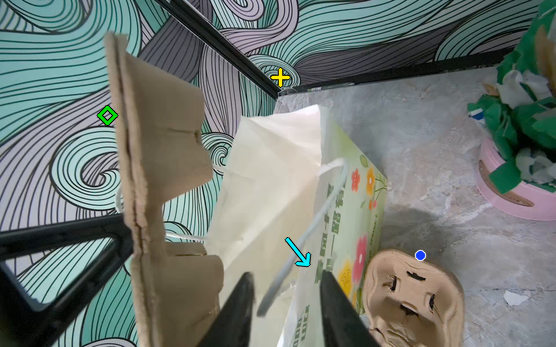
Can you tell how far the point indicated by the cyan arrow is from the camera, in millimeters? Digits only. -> 141
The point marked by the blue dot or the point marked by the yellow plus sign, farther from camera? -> point marked by the yellow plus sign
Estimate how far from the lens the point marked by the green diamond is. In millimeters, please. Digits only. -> 399
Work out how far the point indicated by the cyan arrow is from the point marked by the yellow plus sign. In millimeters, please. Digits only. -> 581
